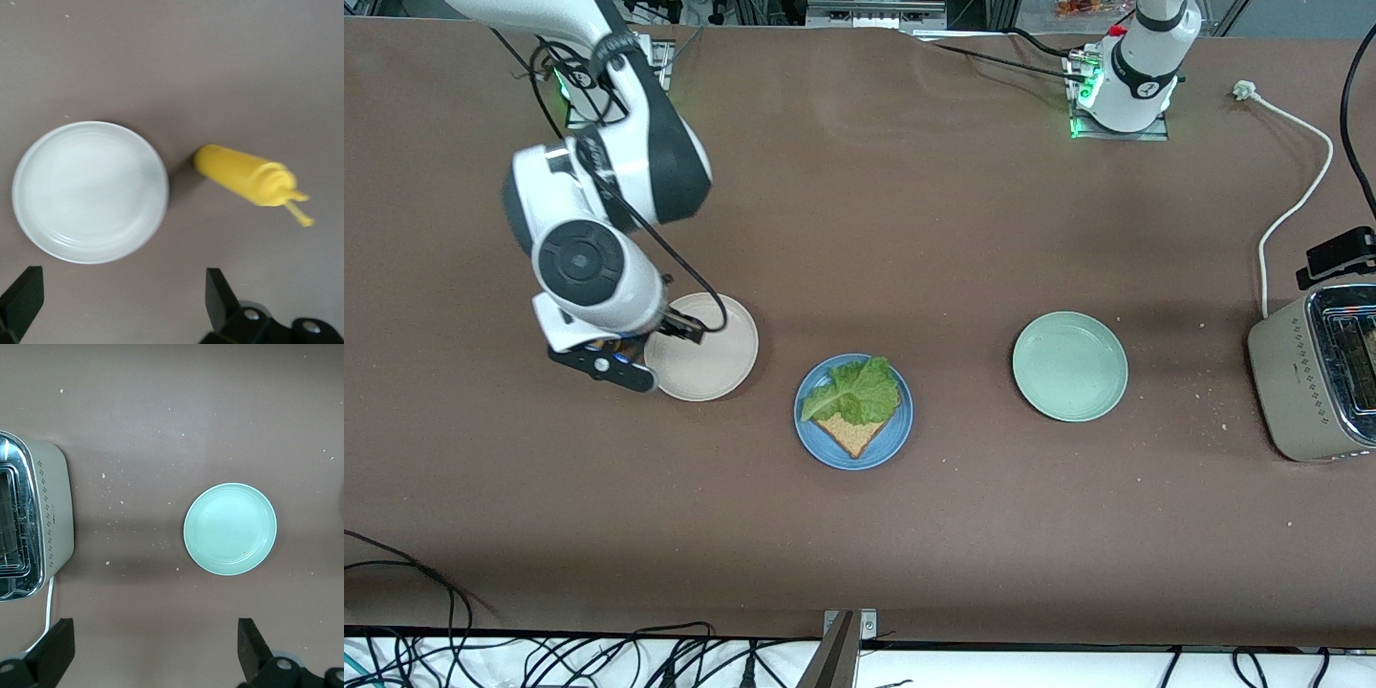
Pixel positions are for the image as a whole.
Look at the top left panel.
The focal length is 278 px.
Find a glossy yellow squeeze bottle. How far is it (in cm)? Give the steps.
Position in the image: (249, 176)
Edges: (249, 200), (267, 159)
Apparent span = √((267 − 249)² + (200 − 159)²) = 45 px
Actual span ≈ 4.7 cm
Depth = focal length × actual span ÷ apparent span = 278 × 4.7 ÷ 45 = 29.0 cm
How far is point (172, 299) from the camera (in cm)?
46.8
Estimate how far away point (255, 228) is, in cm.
46.5
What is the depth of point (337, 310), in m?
0.573
